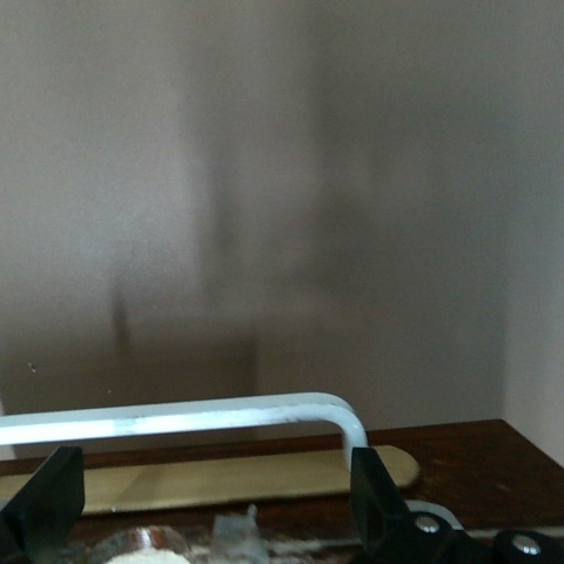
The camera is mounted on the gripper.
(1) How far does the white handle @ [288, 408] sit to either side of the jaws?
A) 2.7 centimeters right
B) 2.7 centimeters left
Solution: A
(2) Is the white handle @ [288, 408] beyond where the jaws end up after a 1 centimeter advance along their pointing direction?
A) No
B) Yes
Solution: B
